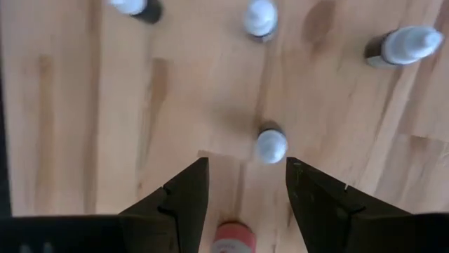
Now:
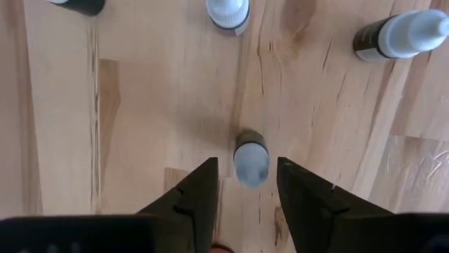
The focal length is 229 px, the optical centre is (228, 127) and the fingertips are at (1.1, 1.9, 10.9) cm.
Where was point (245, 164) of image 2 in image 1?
[265, 149]
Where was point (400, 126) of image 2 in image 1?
[406, 125]
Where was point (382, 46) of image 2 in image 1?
[385, 54]
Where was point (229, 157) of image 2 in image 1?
[252, 143]
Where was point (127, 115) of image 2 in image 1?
[171, 105]
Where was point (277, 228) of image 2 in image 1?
[290, 211]
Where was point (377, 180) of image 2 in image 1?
[384, 174]
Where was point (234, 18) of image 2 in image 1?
[262, 29]
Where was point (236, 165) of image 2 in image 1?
[258, 149]
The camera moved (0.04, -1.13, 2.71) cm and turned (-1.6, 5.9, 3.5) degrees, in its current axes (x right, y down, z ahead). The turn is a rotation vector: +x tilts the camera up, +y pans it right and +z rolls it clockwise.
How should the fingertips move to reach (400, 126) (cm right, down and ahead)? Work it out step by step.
Same point in image 1: (406, 125)
Lens distortion: small
With the camera's turn undone = (406, 125) rotated by (1.6, -5.9, -3.5) degrees = (370, 110)
Parallax in x = 370 − 400 = -30 px
Pixels from centre = 370 − 228 = 142 px
Depth = (focal length × move right − pixels from centre × move ahead) ÷ parallax = (229 × 0.04 − 142 × 2.71) ÷ (-30) = (9.16 − 384.82) ÷ (-30) = -375.66 ÷ (-30) = 12.5 cm
Right of the camera = (x − centre x) × depth ÷ focal length = (400 − 228) × 12.5 ÷ 229 = 9.4 cm
Down from the camera = (y − centre y) × depth ÷ focal length = (126 − 127) × 12.5 ÷ 229 = -0.1 cm
From the fingertips = (right, down, depth) − fingertips = (9.4, -0.1, 12.5) − (1.1, 1.9, 10.9) = (8.3, -2.0, 1.6) cm
Is that point where the fingertips would close? no
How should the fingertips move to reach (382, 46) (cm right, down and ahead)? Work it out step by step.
Same point in image 1: (385, 54)
Lens distortion: small
With the camera's turn undone = (385, 54) rotated by (1.6, -5.9, -3.5) degrees = (349, 43)
Parallax in x = 349 − 382 = -33 px
Pixels from centre = 349 − 228 = 121 px
Depth = (focal length × move right − pixels from centre × move ahead) ÷ parallax = (229 × 0.04 − 121 × 2.71) ÷ (-33) = (9.16 − 327.91) ÷ (-33) = -318.75 ÷ (-33) = 9.7 cm
Right of the camera = (x − centre x) × depth ÷ focal length = (382 − 228) × 9.7 ÷ 229 = 6.5 cm
Down from the camera = (y − centre y) × depth ÷ focal length = (46 − 127) × 9.7 ÷ 229 = -3.4 cm
From the fingertips = (right, down, depth) − fingertips = (6.5, -3.4, 9.7) − (1.1, 1.9, 10.9) = (5.4, -5.3, -1.2) cm
Is that point where the fingertips would close? no
